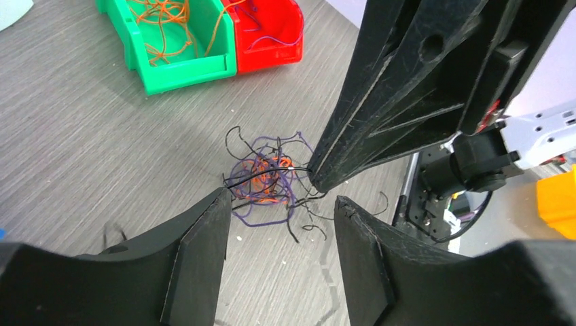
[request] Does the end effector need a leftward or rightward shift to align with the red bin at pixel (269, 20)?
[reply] left
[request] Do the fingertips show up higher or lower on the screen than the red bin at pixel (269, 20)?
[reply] lower
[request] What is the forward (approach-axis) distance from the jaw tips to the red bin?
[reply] roughly 0.399 meters
